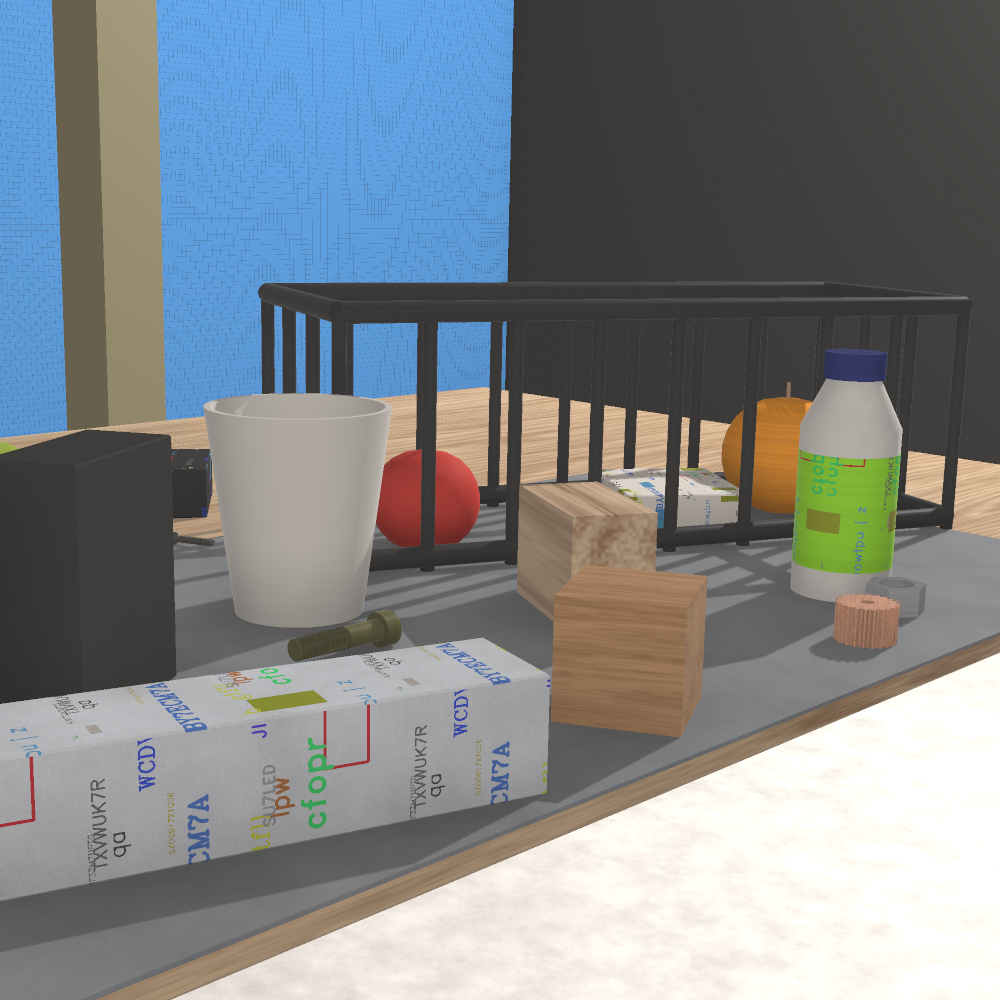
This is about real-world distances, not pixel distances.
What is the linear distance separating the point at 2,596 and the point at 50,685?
3.6 centimetres

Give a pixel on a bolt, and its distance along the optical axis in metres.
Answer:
(192, 540), 0.828 metres

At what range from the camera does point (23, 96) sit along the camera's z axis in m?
3.081

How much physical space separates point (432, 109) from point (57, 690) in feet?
11.686

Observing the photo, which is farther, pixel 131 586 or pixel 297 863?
pixel 131 586

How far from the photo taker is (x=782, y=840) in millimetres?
2285

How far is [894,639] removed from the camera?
0.673m

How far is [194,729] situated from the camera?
1.425 ft

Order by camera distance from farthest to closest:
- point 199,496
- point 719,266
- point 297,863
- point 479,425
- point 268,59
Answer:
point 719,266 → point 268,59 → point 479,425 → point 199,496 → point 297,863

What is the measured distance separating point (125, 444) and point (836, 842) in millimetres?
1913

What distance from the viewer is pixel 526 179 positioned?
163.28 inches

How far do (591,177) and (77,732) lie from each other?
370.1cm

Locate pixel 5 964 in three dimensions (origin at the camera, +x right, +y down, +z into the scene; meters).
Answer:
(-0.126, 0.118, 0.383)

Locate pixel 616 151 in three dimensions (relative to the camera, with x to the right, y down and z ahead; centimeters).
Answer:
(30.4, -90.8, 392.8)

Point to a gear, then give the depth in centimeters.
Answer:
[866,621], 66.7 centimeters

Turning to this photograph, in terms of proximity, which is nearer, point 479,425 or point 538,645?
point 538,645

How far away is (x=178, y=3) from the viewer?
3.318 meters

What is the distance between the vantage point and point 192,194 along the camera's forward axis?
3.421 m

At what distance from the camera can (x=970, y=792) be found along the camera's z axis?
8.158ft
